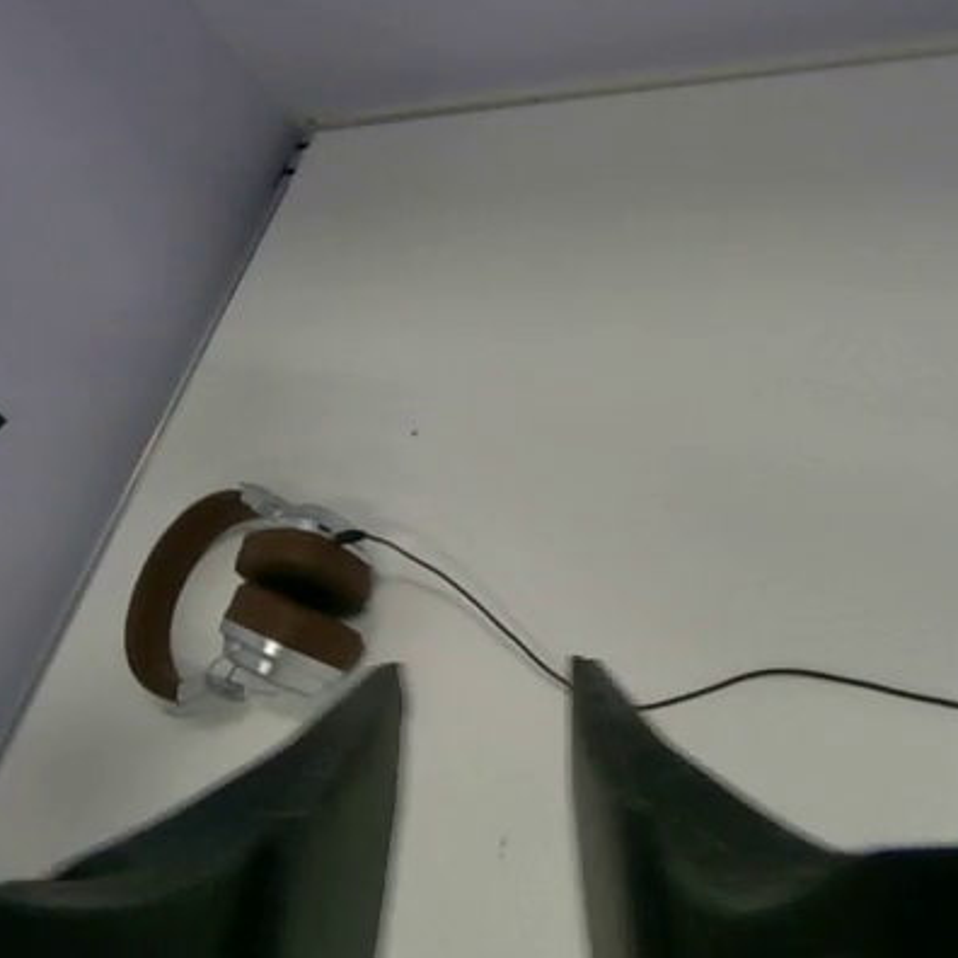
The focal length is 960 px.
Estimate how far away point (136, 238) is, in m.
0.793
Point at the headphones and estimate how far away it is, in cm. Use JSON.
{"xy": [291, 642], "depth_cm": 53.0}
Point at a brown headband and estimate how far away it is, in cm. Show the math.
Pixel: (216, 514)
Edges: (139, 681), (220, 492)
Apparent size = sqrt((220 - 139)**2 + (681 - 492)**2) = 206 px
Real size ~ 14.1 cm
Depth = focal length * real size / apparent size = 960 * 14.1 / 206 = 65.7 cm
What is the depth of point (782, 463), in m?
0.498
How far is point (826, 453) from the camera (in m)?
0.488
